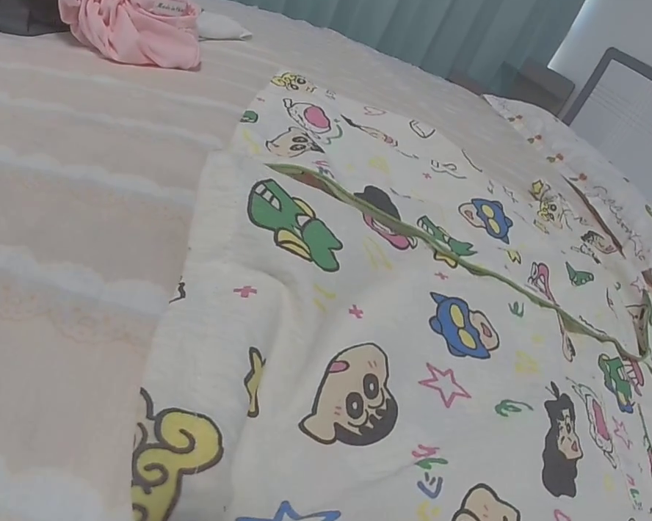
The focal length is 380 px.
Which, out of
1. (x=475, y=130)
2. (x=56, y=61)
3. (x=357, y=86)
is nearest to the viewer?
(x=56, y=61)

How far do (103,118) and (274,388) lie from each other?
0.220 m

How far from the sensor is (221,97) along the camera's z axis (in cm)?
32.8

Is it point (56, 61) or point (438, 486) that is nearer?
point (438, 486)

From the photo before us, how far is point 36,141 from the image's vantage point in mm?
180

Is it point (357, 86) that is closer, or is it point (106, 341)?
point (106, 341)

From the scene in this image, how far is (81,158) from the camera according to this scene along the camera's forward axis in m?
0.182

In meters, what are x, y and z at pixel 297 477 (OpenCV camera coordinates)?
(-0.005, 0.065, 0.105)

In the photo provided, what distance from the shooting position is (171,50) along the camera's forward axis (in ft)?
1.141

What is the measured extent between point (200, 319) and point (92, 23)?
36.8cm

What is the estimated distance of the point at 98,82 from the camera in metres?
0.275

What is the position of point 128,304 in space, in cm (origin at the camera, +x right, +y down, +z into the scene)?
(-6.9, 1.4, 12.3)

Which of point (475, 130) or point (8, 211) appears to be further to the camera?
point (475, 130)

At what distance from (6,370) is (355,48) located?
3.554 ft

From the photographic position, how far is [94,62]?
311 mm

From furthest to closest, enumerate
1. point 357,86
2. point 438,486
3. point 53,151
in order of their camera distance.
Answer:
point 357,86 > point 53,151 > point 438,486

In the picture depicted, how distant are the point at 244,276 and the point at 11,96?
9.61 inches

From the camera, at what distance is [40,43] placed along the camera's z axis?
0.321 m

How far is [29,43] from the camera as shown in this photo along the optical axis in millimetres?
314

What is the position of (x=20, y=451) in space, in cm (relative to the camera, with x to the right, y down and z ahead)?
(-7.9, 5.0, 7.0)

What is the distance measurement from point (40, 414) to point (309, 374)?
0.091 metres

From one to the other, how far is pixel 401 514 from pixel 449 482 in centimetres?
2.8

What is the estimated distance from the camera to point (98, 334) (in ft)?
0.354
